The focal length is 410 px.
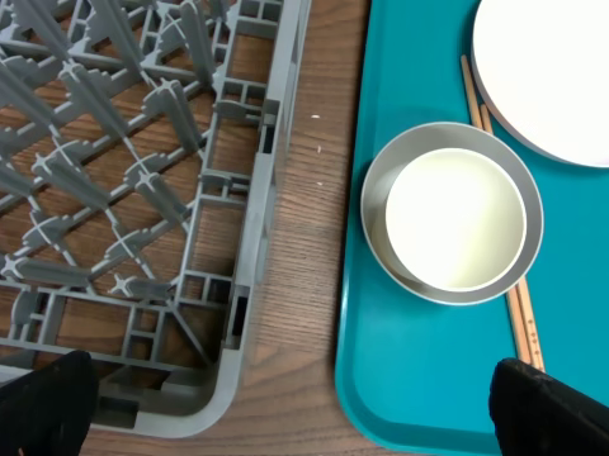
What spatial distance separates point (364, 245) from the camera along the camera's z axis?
30.3cm

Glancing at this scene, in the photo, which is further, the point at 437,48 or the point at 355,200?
the point at 437,48

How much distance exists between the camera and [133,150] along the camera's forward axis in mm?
294

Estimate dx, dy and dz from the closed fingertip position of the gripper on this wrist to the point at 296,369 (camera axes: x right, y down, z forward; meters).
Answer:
(-0.003, 0.064, 0.190)

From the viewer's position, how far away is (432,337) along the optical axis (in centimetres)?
29.7

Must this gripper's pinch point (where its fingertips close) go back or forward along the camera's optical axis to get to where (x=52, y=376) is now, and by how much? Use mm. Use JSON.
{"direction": "back", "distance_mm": 17}

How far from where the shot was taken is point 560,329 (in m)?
0.306

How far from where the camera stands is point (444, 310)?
301mm

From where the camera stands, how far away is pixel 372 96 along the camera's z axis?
32.3 cm

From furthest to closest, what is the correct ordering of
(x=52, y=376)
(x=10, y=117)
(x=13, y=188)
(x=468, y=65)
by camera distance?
1. (x=468, y=65)
2. (x=10, y=117)
3. (x=13, y=188)
4. (x=52, y=376)

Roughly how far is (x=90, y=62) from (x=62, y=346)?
200mm

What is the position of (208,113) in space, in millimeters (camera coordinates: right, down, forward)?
(-72, -86, 307)

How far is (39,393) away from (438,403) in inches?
10.77

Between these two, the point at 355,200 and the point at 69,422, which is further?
the point at 355,200

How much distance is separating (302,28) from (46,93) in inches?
7.81

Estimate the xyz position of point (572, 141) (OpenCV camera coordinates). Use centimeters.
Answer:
(21.1, -6.8, 32.6)

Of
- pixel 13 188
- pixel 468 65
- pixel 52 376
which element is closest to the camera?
pixel 52 376

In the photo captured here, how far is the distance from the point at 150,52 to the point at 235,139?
9.0 cm

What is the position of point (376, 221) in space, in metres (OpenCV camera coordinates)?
(0.042, -0.004, 0.242)

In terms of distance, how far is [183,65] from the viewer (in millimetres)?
310

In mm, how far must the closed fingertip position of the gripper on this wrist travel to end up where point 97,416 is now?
131

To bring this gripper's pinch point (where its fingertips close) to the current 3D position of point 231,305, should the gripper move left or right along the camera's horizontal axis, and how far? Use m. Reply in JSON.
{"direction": "left", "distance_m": 0.031}

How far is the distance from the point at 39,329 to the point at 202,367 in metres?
0.107

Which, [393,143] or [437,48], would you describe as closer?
[393,143]

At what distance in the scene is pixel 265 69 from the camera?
320mm

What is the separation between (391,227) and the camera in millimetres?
217

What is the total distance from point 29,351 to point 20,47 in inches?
8.27
